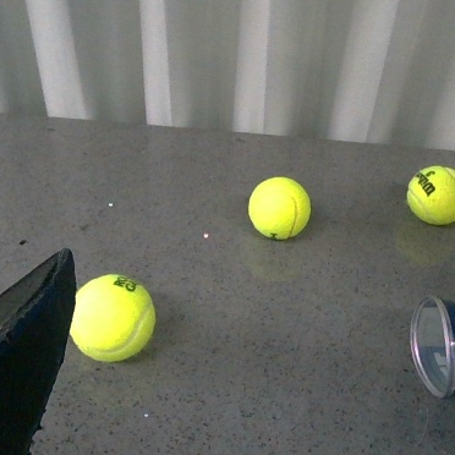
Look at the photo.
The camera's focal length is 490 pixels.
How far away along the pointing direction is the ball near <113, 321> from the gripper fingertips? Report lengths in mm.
~179 millimetres

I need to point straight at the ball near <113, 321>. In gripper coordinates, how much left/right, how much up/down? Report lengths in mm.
92 millimetres left; 210 millimetres down

